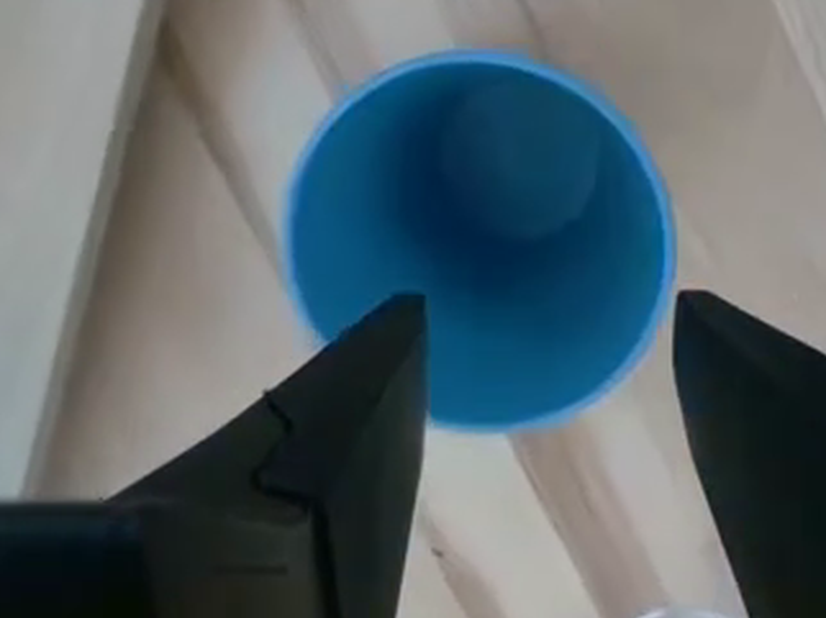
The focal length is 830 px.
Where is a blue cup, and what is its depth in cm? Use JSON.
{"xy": [475, 191], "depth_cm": 27.5}
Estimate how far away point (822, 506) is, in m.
0.070
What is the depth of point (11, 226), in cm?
25.2
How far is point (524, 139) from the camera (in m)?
0.269
